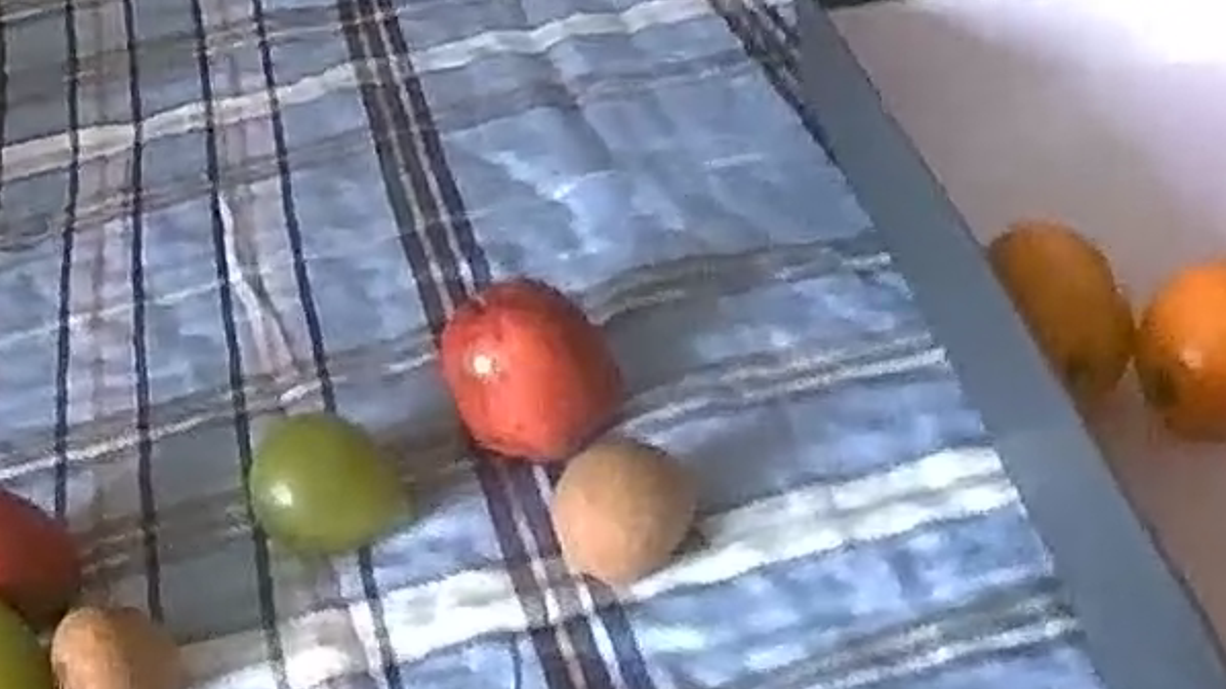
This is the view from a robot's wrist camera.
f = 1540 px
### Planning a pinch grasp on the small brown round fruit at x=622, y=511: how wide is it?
About 2.3 centimetres

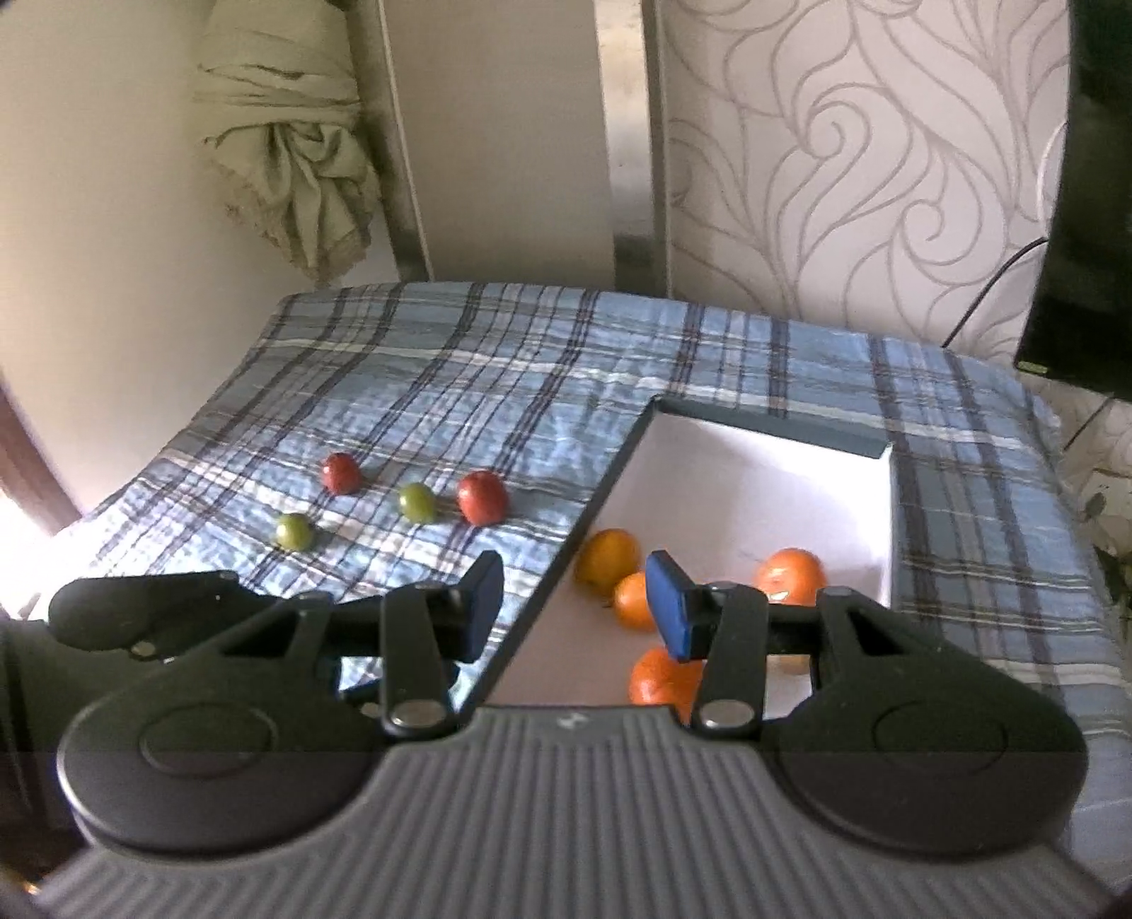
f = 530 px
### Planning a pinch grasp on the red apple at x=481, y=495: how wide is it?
About 3.2 centimetres

